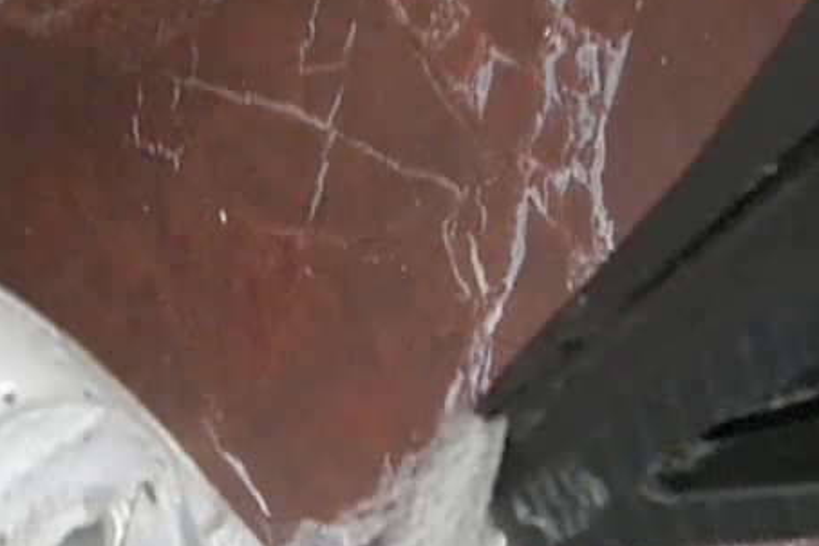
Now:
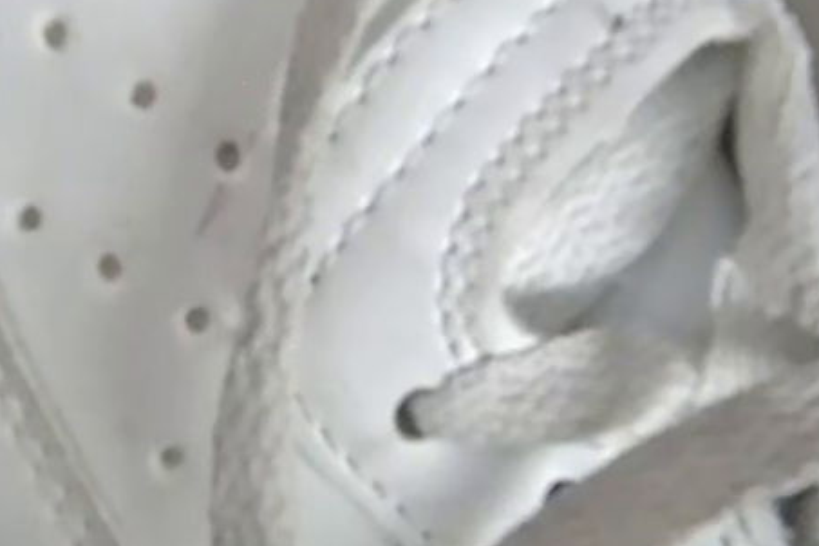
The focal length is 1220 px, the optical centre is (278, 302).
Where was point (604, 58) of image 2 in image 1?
out of view
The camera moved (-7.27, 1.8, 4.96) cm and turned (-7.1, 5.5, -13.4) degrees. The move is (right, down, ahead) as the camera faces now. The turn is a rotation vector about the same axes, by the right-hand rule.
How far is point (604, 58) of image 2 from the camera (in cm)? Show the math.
In image 1: out of view, so can't triangulate
Estimated depth ~ 8.8 cm
